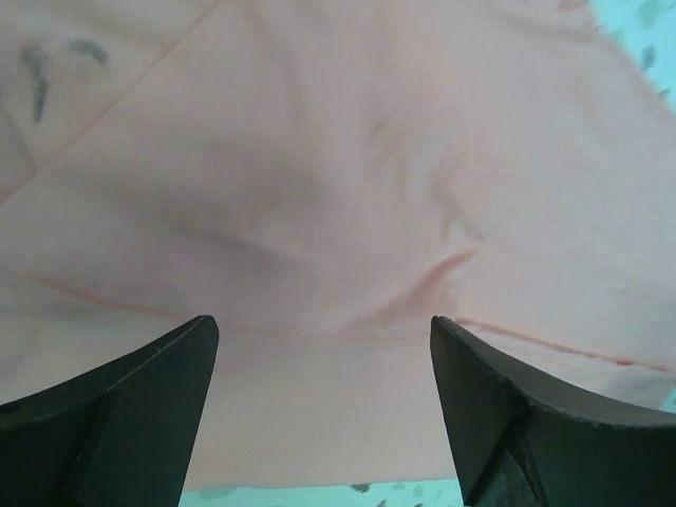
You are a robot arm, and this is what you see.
Is the point at (186, 392) nearer to the camera than the point at (349, 142), or the other way round?
=> That's the point at (186, 392).
Does the camera see the point at (375, 198) at a greater distance than the point at (62, 175)? Write 1 for yes and 0 for no.
=> 1
How much extra depth does the point at (386, 209) have over the point at (51, 324)?
=> 5.2 cm.
